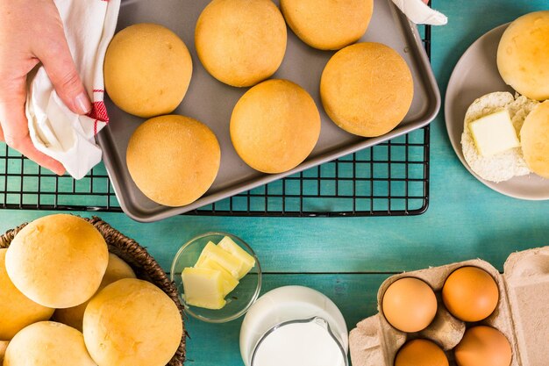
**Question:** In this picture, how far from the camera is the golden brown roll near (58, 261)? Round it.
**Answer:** About 60 cm.

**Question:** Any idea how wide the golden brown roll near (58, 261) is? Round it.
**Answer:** About 7 cm.

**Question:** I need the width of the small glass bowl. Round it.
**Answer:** About 8 cm.

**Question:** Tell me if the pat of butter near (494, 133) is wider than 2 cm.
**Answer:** Yes.

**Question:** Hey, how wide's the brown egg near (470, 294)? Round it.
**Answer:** About 4 cm.

